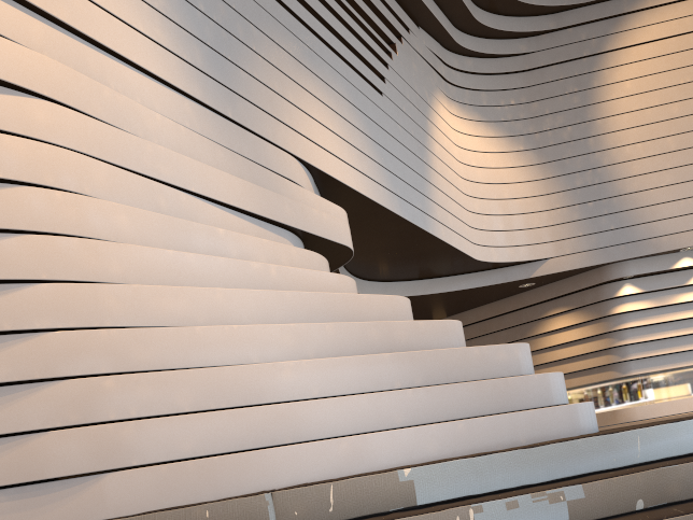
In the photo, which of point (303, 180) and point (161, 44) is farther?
point (303, 180)

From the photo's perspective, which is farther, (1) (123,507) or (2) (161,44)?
(2) (161,44)

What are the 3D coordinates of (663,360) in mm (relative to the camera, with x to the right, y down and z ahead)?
(3748, 1188, 11321)

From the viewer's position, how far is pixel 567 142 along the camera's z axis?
11137 millimetres

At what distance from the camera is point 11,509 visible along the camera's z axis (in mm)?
3240

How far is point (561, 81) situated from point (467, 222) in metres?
2.22

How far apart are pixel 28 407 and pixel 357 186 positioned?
4023 millimetres

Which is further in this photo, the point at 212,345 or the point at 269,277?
the point at 269,277

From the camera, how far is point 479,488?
3906 mm

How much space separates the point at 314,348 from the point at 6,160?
153 centimetres

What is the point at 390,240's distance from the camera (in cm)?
872

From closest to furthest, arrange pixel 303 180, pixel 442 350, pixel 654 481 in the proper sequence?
1. pixel 654 481
2. pixel 442 350
3. pixel 303 180

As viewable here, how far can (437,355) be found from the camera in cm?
455

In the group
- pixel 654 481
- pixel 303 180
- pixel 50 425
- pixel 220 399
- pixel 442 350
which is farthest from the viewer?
pixel 303 180

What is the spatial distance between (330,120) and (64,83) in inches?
123

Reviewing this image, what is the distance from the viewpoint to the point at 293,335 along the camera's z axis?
4.19 metres

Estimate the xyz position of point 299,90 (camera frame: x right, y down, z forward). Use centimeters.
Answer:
(-30, -107, 634)

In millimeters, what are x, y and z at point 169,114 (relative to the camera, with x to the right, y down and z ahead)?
(-839, -677, 4626)

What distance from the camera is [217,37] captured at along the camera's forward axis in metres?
5.33

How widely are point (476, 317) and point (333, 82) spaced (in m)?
6.12

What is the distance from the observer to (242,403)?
3.82 m

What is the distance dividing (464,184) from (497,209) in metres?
0.61

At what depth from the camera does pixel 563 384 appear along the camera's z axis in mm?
4948
